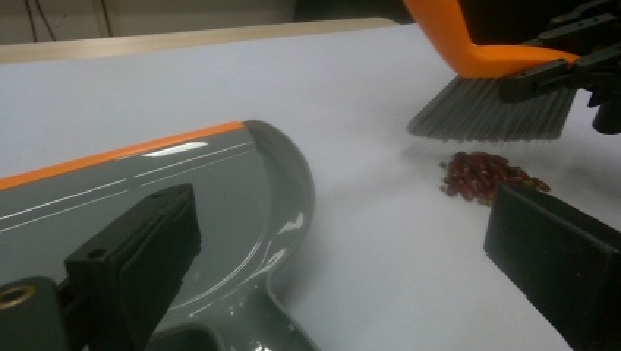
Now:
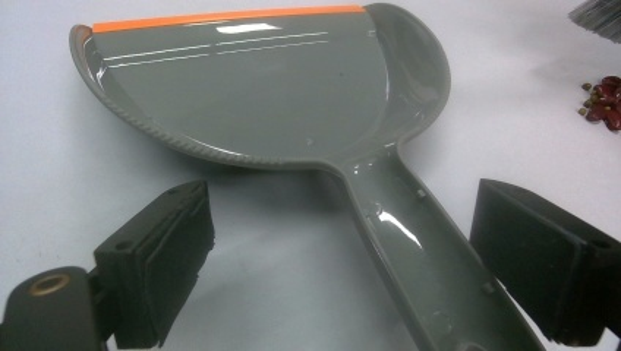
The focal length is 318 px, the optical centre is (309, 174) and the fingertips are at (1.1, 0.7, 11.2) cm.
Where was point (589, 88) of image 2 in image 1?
[445, 166]
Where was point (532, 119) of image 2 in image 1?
[404, 203]
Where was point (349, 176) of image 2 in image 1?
[220, 327]
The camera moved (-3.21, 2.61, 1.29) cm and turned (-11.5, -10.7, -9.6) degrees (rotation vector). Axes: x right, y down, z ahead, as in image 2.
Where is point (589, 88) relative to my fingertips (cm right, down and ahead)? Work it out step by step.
In image 1: (445, 166)
Lens distortion: small
Without the rotation = (445, 166) rotated by (11.5, 10.7, 9.6) degrees = (531, 128)
Shift in x = 531 - 589 = -58 px
Pixels from centre = 531 - 309 = 222 px
Depth = (focal length × move right - pixels from centre × move ahead) / shift = (318 × (-3.21) - 222 × 1.29) / (-58) = (-1020.78 - 286.38) / (-58) = -1307.16 / (-58) = 22.5 cm
Right of the camera ≈ 20.0 cm
Down from the camera ≈ -6.2 cm
From the fingertips = (right, down, depth) - fingertips = (20.0, -6.2, 22.5) - (1.1, 0.7, 11.2) = (18.9, -6.9, 11.3) cm
Between the fingers? no
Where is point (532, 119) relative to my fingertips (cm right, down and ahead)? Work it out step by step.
In image 1: (404, 203)
Lens distortion: small
Without the rotation = (404, 203) rotated by (11.5, 10.7, 9.6) degrees = (471, 161)
Shift in x = 471 - 532 = -61 px
Pixels from centre = 471 - 309 = 162 px
Depth = (focal length × move right - pixels from centre × move ahead) / shift = (318 × (-3.21) - 162 × 1.29) / (-61) = (-1020.78 - 208.98) / (-61) = -1229.76 / (-61) = 20.2 cm
Right of the camera ≈ 14.3 cm
Down from the camera ≈ -3.6 cm
From the fingertips = (right, down, depth) - fingertips = (14.3, -3.6, 20.2) - (1.1, 0.7, 11.2) = (13.2, -4.3, 9.0) cm
Between the fingers? no
